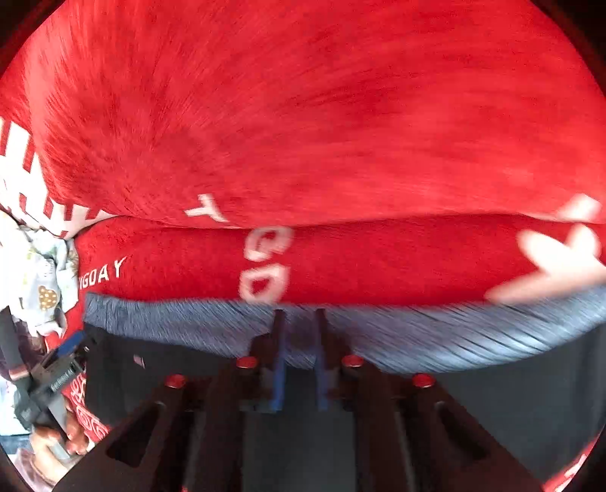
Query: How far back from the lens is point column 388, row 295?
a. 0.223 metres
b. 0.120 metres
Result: b. 0.120 metres
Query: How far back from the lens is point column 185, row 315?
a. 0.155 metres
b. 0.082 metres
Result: a. 0.155 metres
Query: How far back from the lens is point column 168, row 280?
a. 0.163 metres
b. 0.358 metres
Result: a. 0.163 metres
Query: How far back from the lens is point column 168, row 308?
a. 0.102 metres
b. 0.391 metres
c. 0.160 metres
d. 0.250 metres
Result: c. 0.160 metres
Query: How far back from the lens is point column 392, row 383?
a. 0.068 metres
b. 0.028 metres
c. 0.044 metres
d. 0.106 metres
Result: a. 0.068 metres
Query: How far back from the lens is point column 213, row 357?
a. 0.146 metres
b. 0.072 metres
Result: a. 0.146 metres
